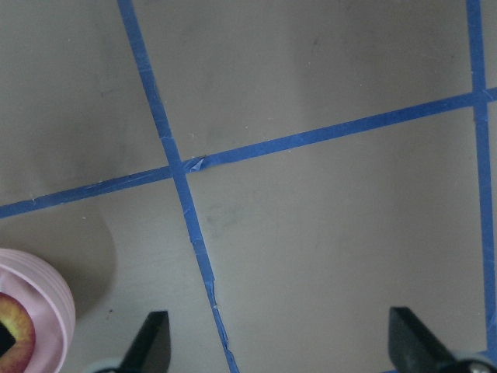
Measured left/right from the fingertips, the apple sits 17.4 centimeters left.
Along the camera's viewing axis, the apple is 24.9 centimeters out.
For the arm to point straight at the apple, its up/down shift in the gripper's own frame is 5.4 centimeters down.
